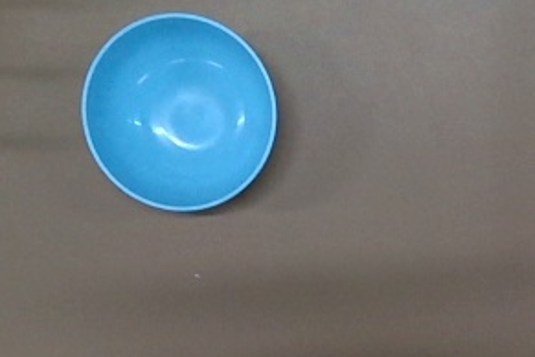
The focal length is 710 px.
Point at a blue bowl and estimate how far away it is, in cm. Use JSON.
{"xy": [177, 96], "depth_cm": 53.3}
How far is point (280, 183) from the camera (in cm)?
55.5
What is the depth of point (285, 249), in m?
0.56
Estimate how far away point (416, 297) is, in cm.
57.1
